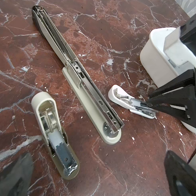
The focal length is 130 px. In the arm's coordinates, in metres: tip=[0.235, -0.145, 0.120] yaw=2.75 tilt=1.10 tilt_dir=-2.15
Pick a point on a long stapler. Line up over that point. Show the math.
Long stapler: pixel (89, 99)
Spot straight below the gripper: (70, 169)
Gap right in the picture ≈ 0.024 m
Gap up in the picture ≈ 0.096 m
Picture right, in the arm's axes = (cos(yaw), sin(yaw)) = (cos(2.75), sin(2.75)) = (-0.924, 0.382)
Picture up, in the arm's axes = (-sin(yaw), cos(yaw)) = (-0.382, -0.924)
Move = gap right × picture right + gap up × picture up = 0.024 × (-0.924, 0.382) + 0.096 × (-0.382, -0.924) = (-0.059, -0.080) m
Goal = tip + move = (0.235, -0.145) + (-0.059, -0.080) = (0.176, -0.225) m
Distance to move = √((-0.059)² + (-0.080)²) = 0.099 m
Lined up before moving (within 0.02 m)? 0.099 ≥ 0.02, so no
